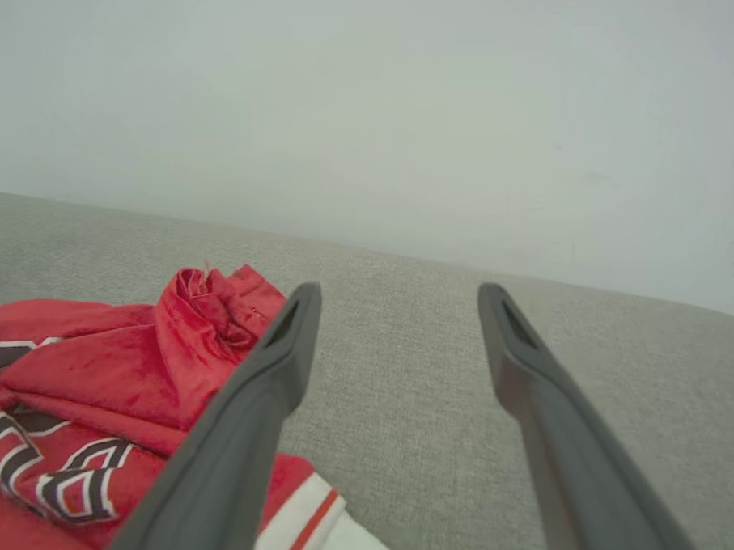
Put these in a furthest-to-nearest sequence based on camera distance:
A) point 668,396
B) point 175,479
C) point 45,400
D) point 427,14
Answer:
point 427,14
point 668,396
point 45,400
point 175,479

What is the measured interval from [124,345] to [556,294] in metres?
0.338

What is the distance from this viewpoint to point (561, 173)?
0.483 metres

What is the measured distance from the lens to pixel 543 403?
70 mm

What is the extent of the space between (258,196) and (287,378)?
1.871 ft

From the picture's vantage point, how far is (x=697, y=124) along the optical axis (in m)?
0.416

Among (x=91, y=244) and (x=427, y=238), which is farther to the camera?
(x=427, y=238)

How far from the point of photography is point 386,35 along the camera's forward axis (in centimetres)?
46.4

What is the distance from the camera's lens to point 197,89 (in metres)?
0.561

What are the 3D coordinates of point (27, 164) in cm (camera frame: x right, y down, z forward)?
(-60.5, -19.7, 72.0)

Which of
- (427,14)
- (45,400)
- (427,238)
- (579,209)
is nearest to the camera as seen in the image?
(45,400)

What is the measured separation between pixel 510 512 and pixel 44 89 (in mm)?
836

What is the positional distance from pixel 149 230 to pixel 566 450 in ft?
1.493

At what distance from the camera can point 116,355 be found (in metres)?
0.207

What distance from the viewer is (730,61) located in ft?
1.247

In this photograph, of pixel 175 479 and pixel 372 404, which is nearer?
pixel 175 479

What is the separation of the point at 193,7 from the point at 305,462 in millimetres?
574

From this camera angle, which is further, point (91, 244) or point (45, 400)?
point (91, 244)

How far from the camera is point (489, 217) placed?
534 millimetres

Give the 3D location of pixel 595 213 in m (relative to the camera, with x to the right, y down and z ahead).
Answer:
(0.298, -0.080, 0.494)

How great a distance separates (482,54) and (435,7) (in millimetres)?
74

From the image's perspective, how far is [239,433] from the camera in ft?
0.229

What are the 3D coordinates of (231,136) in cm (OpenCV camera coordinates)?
(-19.4, -20.1, 58.1)
